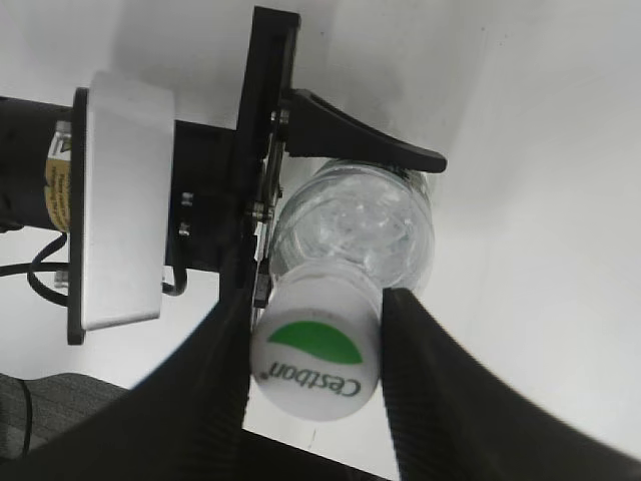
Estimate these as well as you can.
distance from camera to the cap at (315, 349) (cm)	11.4
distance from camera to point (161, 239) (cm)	14.5
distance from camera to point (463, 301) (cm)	28.4
